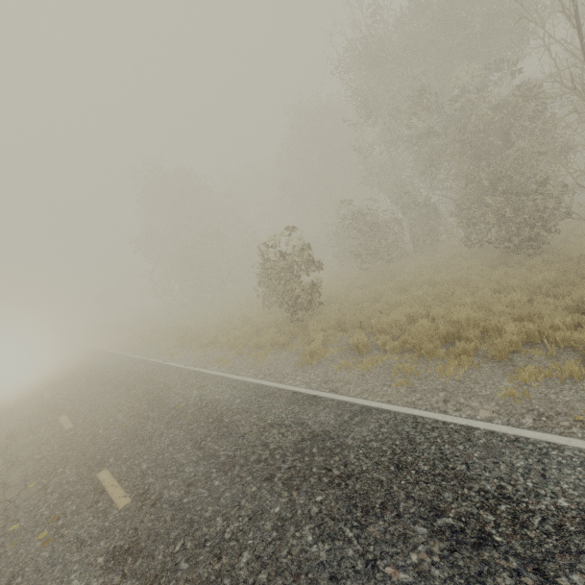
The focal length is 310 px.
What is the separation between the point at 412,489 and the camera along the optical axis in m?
3.51

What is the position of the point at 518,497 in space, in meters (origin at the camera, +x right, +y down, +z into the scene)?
(2.29, 2.08, 3.11)

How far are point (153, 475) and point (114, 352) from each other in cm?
1502

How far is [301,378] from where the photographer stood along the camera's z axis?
7.69m

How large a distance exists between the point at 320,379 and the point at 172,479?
3.70 metres

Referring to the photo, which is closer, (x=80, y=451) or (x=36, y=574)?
(x=36, y=574)

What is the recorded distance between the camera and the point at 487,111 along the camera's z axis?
11.5m

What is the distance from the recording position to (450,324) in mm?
7591

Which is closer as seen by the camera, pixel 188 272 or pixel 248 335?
pixel 248 335

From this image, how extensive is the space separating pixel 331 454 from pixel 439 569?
6.28ft

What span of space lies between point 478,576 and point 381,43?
19928 mm

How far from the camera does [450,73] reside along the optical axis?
16.3 m

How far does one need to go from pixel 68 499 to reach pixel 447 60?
21.9 m

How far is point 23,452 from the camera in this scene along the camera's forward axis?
7454mm

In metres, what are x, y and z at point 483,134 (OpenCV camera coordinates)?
(7.86, -6.46, 12.74)

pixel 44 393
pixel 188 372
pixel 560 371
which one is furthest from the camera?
pixel 44 393

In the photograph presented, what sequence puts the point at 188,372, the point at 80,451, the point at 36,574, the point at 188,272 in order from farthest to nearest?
1. the point at 188,272
2. the point at 188,372
3. the point at 80,451
4. the point at 36,574

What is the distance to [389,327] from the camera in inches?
343

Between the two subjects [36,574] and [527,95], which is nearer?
[36,574]

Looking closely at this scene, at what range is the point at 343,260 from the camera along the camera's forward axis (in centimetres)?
2440

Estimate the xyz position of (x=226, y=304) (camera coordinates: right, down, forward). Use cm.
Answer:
(-505, 91, 2336)

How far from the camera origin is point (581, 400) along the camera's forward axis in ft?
14.5
